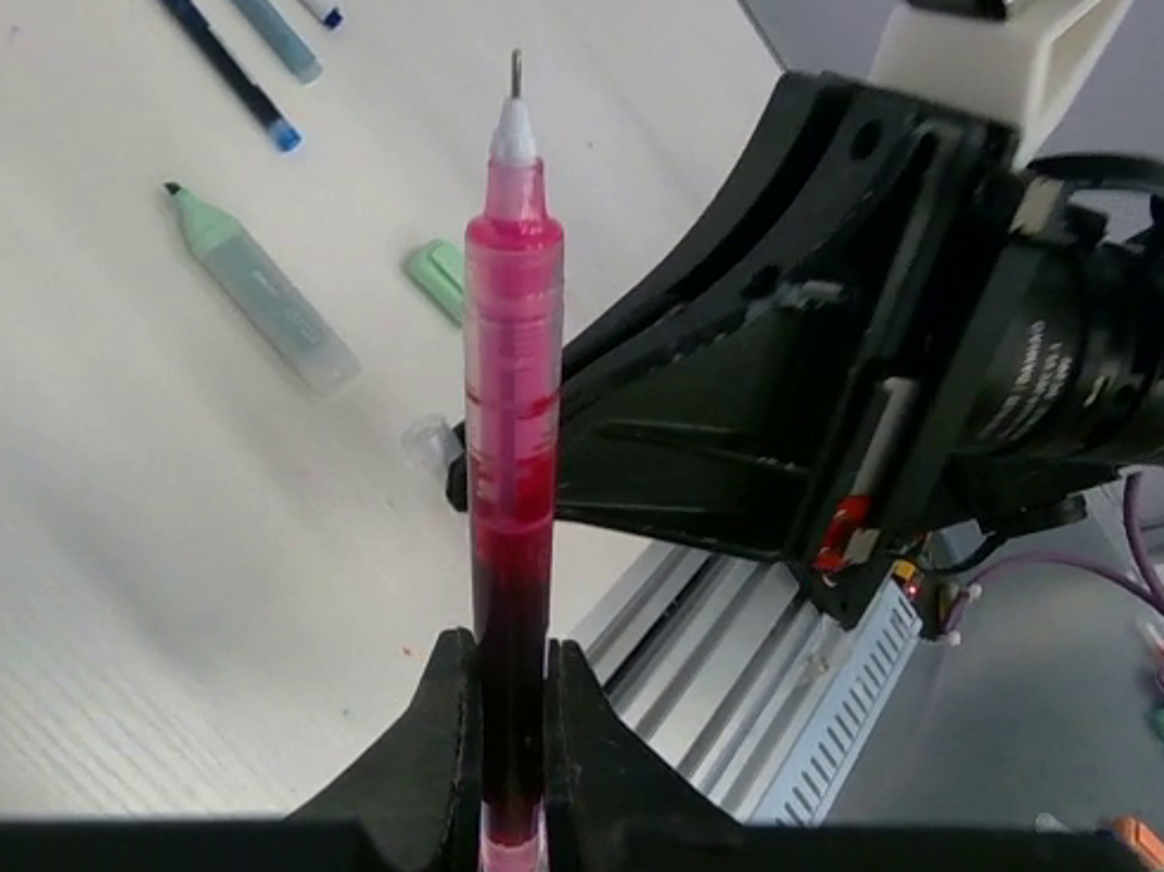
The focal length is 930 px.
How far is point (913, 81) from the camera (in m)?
0.196
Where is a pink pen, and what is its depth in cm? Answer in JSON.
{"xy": [515, 242], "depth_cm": 8.2}
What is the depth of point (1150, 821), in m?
0.682
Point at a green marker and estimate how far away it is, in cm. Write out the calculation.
Location: (231, 254)
Opposite edges: (169, 183), (342, 384)
Size in the image = √((342 − 169)² + (384 − 183)²) = 265 px
Actual size ≈ 10.3 cm
Depth = focal length × actual size / size in the image = 930 × 10.3 / 265 = 36.1 cm
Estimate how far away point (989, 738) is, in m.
0.593
